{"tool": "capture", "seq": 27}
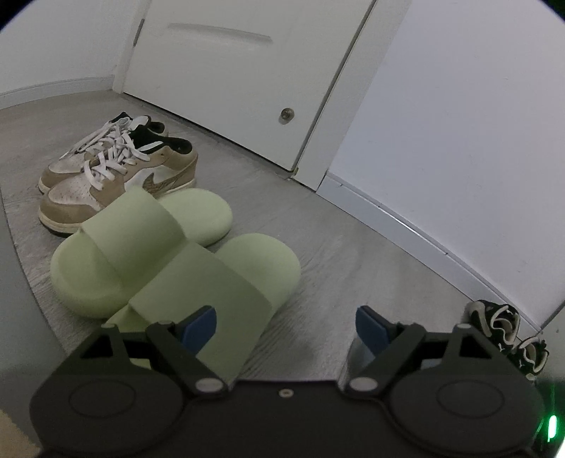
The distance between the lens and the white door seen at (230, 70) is 542mm.
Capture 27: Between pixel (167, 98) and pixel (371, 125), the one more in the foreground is pixel (371, 125).
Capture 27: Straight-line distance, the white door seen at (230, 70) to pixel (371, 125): 372mm.
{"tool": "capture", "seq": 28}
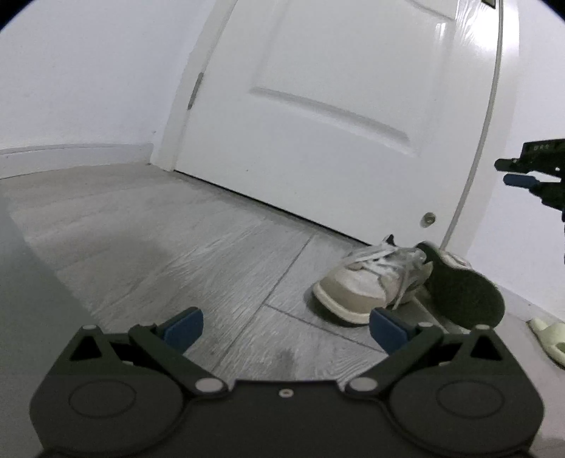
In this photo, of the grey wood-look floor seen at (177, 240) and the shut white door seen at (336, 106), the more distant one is the shut white door.
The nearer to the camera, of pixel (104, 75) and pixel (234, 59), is pixel (104, 75).
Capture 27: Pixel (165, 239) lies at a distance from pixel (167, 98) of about 649mm.
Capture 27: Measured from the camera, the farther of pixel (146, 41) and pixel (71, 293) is pixel (146, 41).
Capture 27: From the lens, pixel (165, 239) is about 224mm away.
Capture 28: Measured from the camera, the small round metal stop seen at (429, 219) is 576mm away.
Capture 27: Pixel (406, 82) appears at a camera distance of 416mm.
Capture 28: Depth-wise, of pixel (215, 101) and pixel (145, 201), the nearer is pixel (145, 201).
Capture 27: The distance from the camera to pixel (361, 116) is 487mm.
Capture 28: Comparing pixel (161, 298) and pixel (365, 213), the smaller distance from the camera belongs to pixel (161, 298).
